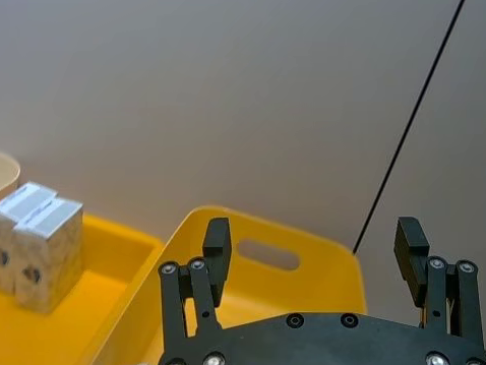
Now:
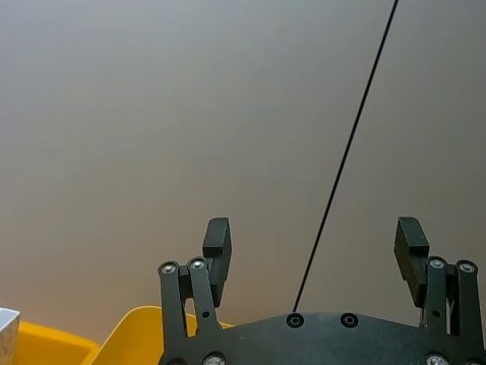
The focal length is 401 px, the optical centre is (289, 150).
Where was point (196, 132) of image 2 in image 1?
[263, 8]
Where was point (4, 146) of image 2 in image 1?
[49, 27]
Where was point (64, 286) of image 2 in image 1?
[124, 181]
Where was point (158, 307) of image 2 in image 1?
[221, 207]
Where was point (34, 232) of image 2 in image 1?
[89, 124]
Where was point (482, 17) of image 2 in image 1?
out of view
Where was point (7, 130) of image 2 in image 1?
[50, 8]
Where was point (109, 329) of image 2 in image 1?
[171, 227]
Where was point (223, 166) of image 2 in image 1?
[294, 50]
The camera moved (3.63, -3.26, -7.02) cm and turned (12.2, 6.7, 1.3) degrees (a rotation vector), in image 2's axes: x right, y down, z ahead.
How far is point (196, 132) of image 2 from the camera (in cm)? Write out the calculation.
In image 1: (263, 8)
Lens distortion: small
Without the rotation = (263, 8) rotated by (-12.2, -6.7, -1.3) degrees = (216, 98)
Disparity in y = 98 - 132 = -34 px
Pixels from centre = 98 - 150 = -52 px
Depth = (focal length * move down - pixels from centre * move ahead) / disparity = (401 * (-3.26) - (-52) * (-7.02)) / (-34) = (-1307.26 - 365.04) / (-34) = -1672.3 / (-34) = 49.2 cm
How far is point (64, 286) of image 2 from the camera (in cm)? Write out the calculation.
In image 1: (124, 181)
Lens distortion: small
Without the rotation = (124, 181) rotated by (-12.2, -6.7, -1.3) degrees = (59, 279)
Disparity in y = 279 - 286 = -7 px, too small to triangulate
Depth: about 52.2 cm
